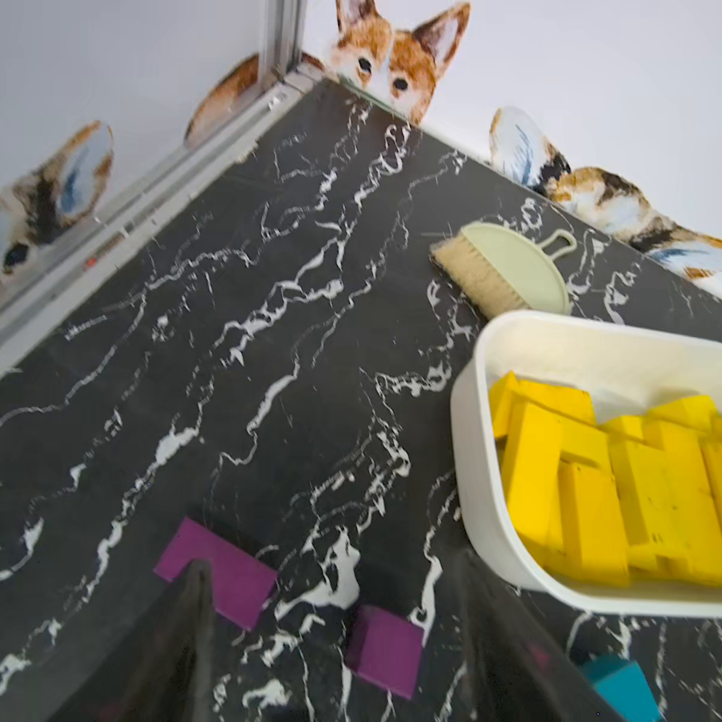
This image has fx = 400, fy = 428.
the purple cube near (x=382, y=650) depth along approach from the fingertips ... 5.3 centimeters.
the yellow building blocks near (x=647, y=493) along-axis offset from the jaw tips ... 12.2 centimeters.
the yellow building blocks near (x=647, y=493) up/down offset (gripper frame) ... 9.6 centimeters down.
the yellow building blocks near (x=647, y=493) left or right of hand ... Right.
